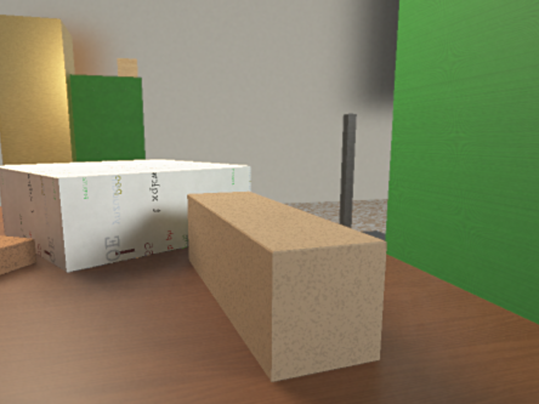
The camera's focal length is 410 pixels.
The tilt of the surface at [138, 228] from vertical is 0°.
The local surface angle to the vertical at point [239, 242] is 0°.
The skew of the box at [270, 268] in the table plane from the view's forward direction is 21°.
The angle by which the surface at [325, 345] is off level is 90°.
